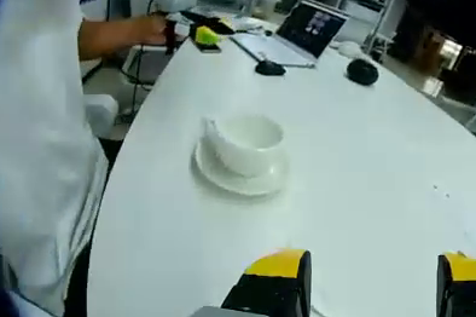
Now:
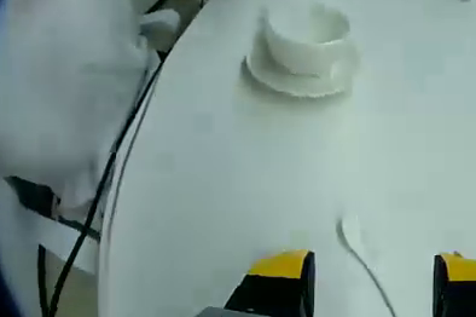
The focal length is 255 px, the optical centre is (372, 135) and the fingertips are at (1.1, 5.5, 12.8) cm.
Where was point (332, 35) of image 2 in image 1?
[270, 142]
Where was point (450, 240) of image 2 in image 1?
[396, 296]
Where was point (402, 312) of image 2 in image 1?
out of view
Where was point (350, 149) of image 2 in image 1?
[296, 235]
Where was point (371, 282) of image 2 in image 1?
out of view
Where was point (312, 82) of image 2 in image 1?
[255, 181]
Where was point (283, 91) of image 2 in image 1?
[230, 189]
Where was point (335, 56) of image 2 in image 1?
[273, 158]
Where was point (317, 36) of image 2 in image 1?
[257, 142]
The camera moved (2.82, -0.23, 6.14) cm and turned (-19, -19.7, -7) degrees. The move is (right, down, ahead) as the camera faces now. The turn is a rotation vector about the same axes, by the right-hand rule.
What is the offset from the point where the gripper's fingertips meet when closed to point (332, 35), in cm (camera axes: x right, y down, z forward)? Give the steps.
In image 1: (270, 142)
Lens distortion: too large to triangulate
Depth by eye ~ 30.2 cm
Right of the camera ~ -5.0 cm
Down from the camera ~ -12.6 cm
Offset = (right, down, depth) - fingertips = (-5.0, -12.6, 30.2) - (1.1, 5.5, 12.8) = (-6.1, -18.1, 17.4) cm
Would the fingertips close on that exact spot? no
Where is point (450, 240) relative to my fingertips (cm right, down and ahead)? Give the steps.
In image 1: (396, 296)
Lens distortion: too large to triangulate
Depth by eye ~ 24.0 cm
Right of the camera ~ 8.1 cm
Down from the camera ~ 10.8 cm
Offset = (right, down, depth) - fingertips = (8.1, 10.8, 24.0) - (1.1, 5.5, 12.8) = (7.0, 5.3, 11.2) cm
Would the fingertips close on that exact spot? no
